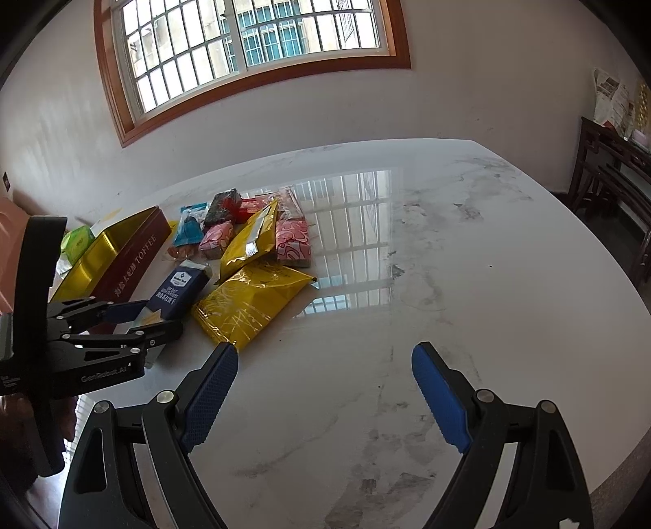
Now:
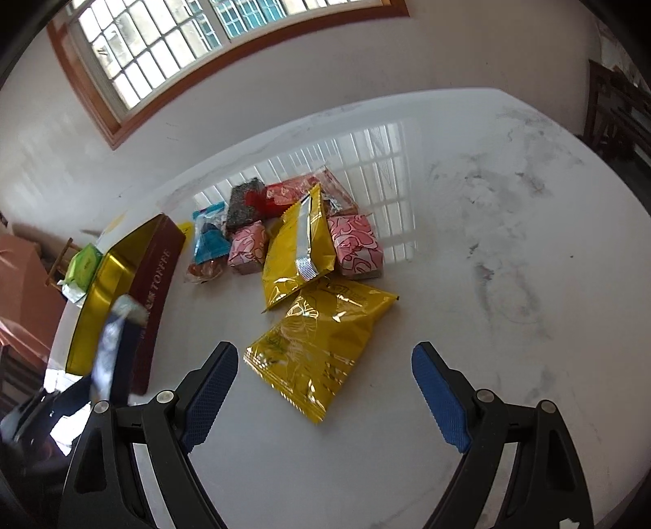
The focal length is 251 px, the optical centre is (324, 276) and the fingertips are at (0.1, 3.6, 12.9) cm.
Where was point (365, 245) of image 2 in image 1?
[297, 238]
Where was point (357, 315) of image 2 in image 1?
[278, 285]
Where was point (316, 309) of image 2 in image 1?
[250, 278]
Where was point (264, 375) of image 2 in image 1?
[203, 323]
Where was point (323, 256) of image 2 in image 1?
[266, 245]
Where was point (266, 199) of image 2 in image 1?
[240, 208]
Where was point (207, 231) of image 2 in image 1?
[188, 221]
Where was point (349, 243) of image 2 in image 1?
[285, 236]
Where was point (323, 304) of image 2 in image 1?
[257, 276]
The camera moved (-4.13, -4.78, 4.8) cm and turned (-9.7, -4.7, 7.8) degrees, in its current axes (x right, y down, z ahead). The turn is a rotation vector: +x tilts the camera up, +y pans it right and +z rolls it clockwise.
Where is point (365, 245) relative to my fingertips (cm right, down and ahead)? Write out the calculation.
Match in image 1: (297, 238)
Lens distortion: small
With the camera's turn undone = (297, 238) rotated by (9.7, 4.7, -7.8) degrees = (309, 196)
Shift in x = 309 - 365 = -56 px
Pixels from centre = 309 - 324 = -15 px
Depth = (focal length * move right - pixels from centre * move ahead) / shift = (251 * (-4.13) - (-15) * 4.8) / (-56) = (-1036.63 - (-72)) / (-56) = -964.63 / (-56) = 17.2 cm
Right of the camera = (x - centre x) * depth / focal length = (365 - 324) * 17.2 / 251 = 2.8 cm
Down from the camera = (y - centre y) * depth / focal length = (245 - 276) * 17.2 / 251 = -2.1 cm
Offset = (right, down, depth) - fingertips = (2.8, -2.1, 17.2) - (0.1, 3.6, 12.9) = (2.7, -5.7, 4.3) cm
Between the fingers? no
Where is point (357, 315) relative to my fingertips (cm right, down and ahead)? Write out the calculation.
Match in image 1: (278, 285)
Lens distortion: small
With the camera's turn undone = (278, 285) rotated by (9.7, 4.7, -7.8) degrees = (298, 247)
Shift in y = 247 - 315 = -68 px
Pixels from centre = 247 - 276 = -29 px
Depth = (focal length * move down - pixels from centre * move ahead) / shift = (251 * (-4.78) - (-29) * 4.8) / (-68) = (-1199.78 - (-139.2)) / (-68) = -1060.58 / (-68) = 15.6 cm
Right of the camera = (x - centre x) * depth / focal length = (357 - 324) * 15.6 / 251 = 2.1 cm
Down from the camera = (y - centre y) * depth / focal length = (315 - 276) * 15.6 / 251 = 2.4 cm
Offset = (right, down, depth) - fingertips = (2.1, 2.4, 15.6) - (0.1, 3.6, 12.9) = (2.0, -1.2, 2.7) cm
Between the fingers? no
